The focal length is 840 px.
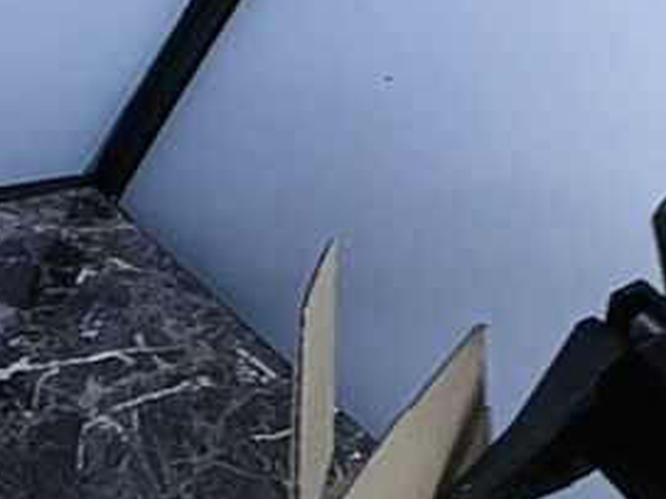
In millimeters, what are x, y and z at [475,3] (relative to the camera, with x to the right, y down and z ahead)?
(118, -204, 674)

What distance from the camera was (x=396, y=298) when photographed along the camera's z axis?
0.734 m

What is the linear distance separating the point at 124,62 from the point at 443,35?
10.94 inches

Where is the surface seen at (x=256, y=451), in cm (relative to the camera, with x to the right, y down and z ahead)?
(-5.3, 14.0, 57.5)

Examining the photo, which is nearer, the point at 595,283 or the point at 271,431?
the point at 271,431

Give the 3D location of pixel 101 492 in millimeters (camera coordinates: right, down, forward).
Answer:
(-132, 138, 455)

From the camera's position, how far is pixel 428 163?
0.707m

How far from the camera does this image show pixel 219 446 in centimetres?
55.9

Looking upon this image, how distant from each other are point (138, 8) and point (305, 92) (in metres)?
0.164

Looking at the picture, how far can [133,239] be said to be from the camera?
0.712 m

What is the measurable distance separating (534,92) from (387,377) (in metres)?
0.280

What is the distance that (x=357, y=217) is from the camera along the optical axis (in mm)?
738

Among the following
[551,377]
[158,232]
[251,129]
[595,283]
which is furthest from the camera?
[158,232]

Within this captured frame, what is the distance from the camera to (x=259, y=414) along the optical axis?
616 mm

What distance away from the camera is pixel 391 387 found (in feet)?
2.447

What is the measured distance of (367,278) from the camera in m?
0.742

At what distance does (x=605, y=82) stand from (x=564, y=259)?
0.148 m

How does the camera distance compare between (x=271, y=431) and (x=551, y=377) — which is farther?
(x=271, y=431)

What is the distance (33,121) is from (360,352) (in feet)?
1.143

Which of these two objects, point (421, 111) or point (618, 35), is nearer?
point (618, 35)

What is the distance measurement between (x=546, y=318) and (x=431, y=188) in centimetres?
14.6

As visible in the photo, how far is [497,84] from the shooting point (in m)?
0.676

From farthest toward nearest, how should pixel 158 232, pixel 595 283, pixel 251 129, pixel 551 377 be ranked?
pixel 158 232 → pixel 251 129 → pixel 595 283 → pixel 551 377
